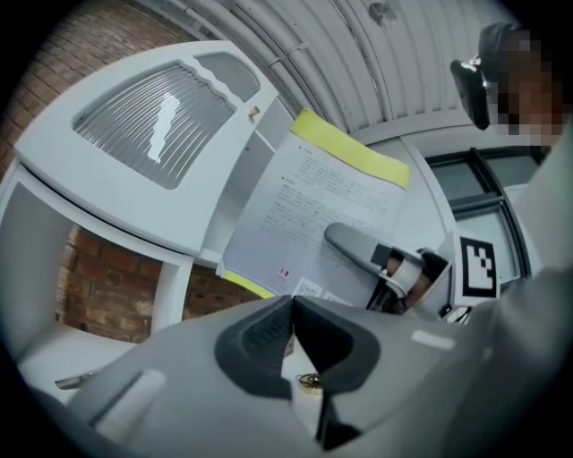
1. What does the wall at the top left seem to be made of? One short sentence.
It seems to be made of brick.
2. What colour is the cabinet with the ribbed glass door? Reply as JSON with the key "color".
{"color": "white"}
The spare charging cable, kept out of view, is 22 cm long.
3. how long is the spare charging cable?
22 cm long
4. Say which is more distant from the camera: pixel <414, 217> or the shelf at <183, 259>.
That would be pixel <414, 217>.
5. Please verify whether the lens is less than 8.3 centimeters from the spot at <327, 200>. (yes/no)
No
6. In this picture, how far from the camera is pixel <266, 164>? I need it in centimeters.
Around 39.9 centimeters.
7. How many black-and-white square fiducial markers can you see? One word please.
One
8. Give me the depth of pixel <316, 211>. I need it in centimeters.
Roughly 16.6 centimeters from the viewpoint.
